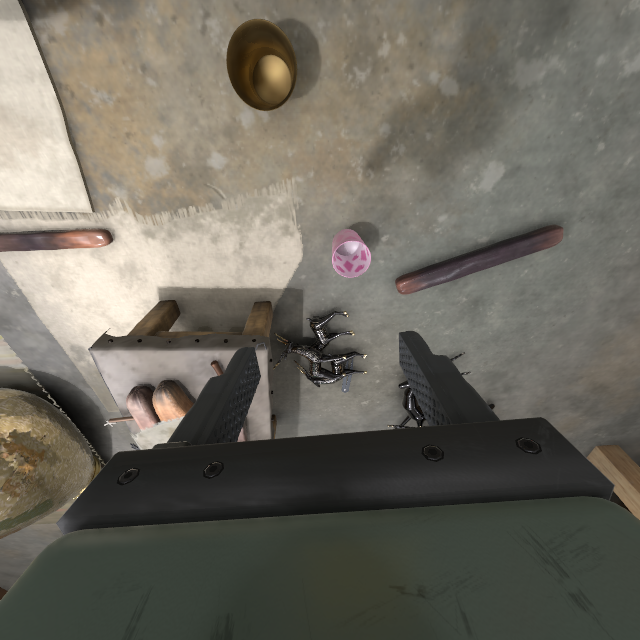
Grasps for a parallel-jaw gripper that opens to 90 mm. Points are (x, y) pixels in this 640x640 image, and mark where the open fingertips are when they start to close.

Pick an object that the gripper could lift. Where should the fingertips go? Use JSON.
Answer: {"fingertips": [[326, 251], [364, 225]]}

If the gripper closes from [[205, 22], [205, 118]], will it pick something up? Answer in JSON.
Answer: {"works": false, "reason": "misses"}

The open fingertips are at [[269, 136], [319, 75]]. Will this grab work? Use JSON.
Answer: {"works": false, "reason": "slips"}

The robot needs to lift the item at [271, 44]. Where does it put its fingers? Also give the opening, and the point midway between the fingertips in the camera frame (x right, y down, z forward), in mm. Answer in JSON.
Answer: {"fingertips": [[240, 104], [291, 36]], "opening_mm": 90, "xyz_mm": [-65, -293, 342]}

